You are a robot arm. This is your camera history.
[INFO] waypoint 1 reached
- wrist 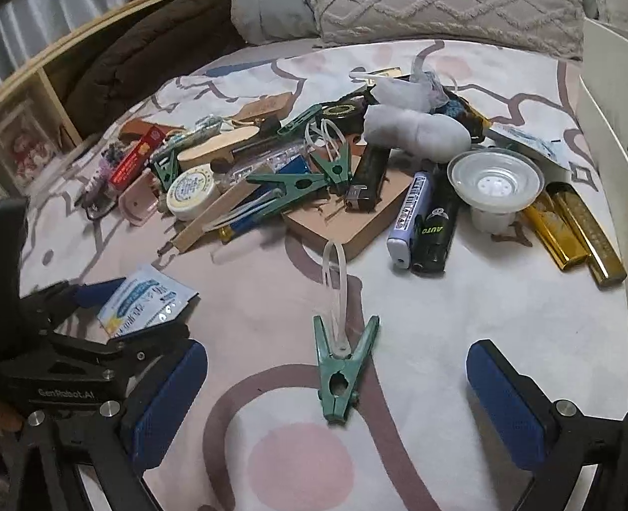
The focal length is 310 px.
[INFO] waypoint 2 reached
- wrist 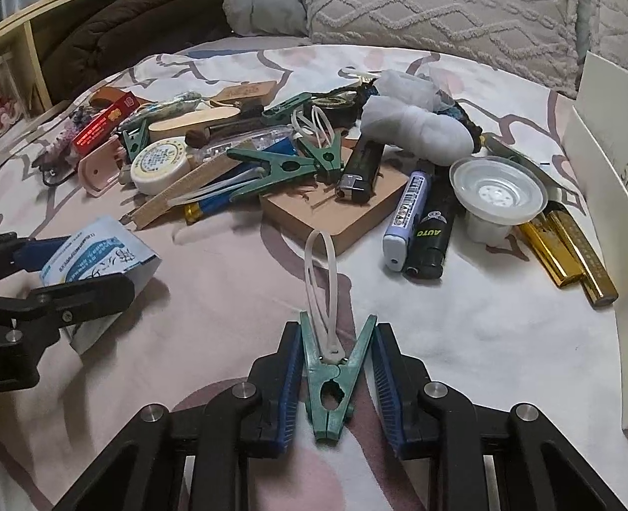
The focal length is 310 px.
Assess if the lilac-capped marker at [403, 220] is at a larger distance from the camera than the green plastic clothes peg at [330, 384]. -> yep
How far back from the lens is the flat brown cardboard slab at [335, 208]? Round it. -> The flat brown cardboard slab at [335, 208] appears at a camera distance of 6 inches.
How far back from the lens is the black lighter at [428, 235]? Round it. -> From the look of it, the black lighter at [428, 235] is 6 inches from the camera.
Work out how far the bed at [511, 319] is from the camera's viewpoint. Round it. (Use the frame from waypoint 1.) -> The estimated depth of the bed at [511, 319] from the camera is 5 inches.
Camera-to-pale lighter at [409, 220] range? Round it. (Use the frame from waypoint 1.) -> The z-distance from the camera to the pale lighter at [409, 220] is 6 inches.
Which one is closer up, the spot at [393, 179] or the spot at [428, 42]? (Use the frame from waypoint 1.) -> Looking at the spot at [393, 179] and the spot at [428, 42], the camera sits closer to the spot at [393, 179].
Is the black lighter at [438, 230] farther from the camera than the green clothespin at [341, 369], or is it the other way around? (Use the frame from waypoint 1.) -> Seen from the camera, of the black lighter at [438, 230] and the green clothespin at [341, 369] the further one is the black lighter.
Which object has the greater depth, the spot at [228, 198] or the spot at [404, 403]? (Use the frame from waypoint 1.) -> Of the spot at [228, 198] and the spot at [404, 403], the one with the larger depth is the spot at [228, 198].
